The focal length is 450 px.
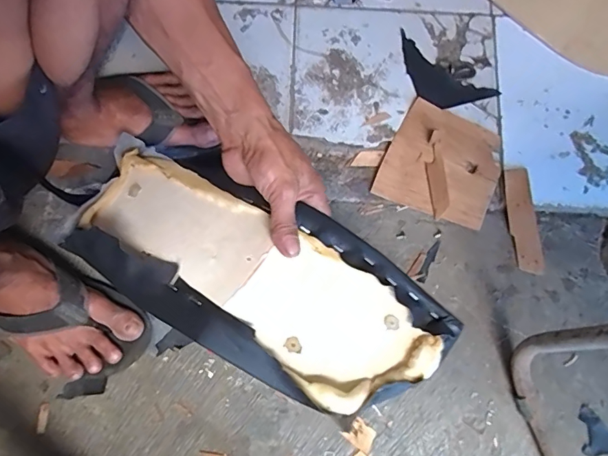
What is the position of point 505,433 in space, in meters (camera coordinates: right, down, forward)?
(0.248, 0.254, 0.552)

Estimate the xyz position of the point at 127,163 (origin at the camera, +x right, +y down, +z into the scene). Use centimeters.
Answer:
(-20.2, -7.4, 51.3)

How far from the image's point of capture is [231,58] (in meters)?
0.39

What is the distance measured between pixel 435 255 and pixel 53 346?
0.49 meters

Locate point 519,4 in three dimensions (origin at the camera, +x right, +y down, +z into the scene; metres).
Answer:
(0.316, -0.328, 0.656)

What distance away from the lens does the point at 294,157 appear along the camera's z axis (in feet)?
1.31

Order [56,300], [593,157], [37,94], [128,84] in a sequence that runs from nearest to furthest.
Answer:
[37,94] < [56,300] < [128,84] < [593,157]

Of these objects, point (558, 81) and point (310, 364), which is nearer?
point (310, 364)

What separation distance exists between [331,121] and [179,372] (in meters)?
0.39

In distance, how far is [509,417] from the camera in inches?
21.87

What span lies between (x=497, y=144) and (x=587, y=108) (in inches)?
5.52

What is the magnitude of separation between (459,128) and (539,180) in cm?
13.1

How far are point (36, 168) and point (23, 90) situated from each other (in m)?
0.12

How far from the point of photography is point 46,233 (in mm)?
592

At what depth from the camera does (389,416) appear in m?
0.56

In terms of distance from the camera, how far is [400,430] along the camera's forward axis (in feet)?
1.82

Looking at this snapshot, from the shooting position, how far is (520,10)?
65.6 cm

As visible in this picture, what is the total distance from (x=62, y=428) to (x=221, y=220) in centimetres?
33.9

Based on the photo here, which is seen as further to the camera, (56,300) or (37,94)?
(56,300)

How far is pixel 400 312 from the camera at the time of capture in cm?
41.5

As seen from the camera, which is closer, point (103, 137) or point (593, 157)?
point (103, 137)

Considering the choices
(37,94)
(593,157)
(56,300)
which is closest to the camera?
(37,94)

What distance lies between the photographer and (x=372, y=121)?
2.073ft
